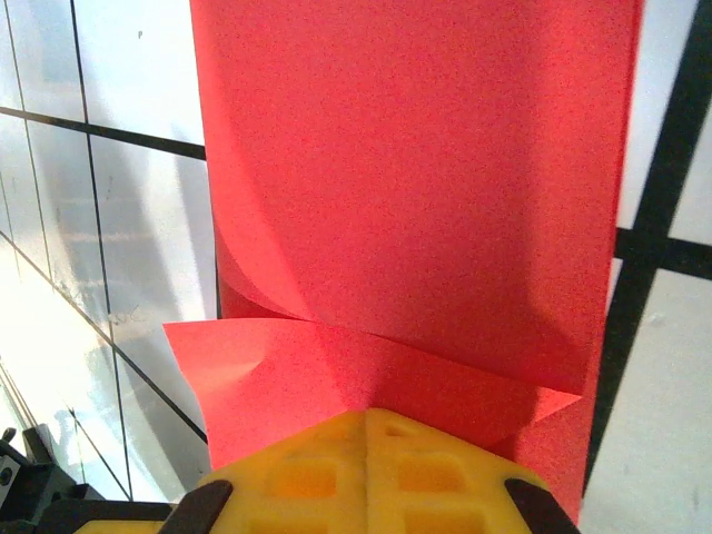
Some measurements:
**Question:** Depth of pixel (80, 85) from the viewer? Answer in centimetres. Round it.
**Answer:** ~17 cm

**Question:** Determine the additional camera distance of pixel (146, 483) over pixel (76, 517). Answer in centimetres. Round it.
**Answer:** ~8 cm

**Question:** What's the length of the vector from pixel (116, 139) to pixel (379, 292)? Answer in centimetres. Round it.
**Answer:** ~13 cm

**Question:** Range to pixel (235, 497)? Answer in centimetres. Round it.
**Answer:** ~6 cm

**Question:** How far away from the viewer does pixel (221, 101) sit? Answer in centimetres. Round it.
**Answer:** ~10 cm

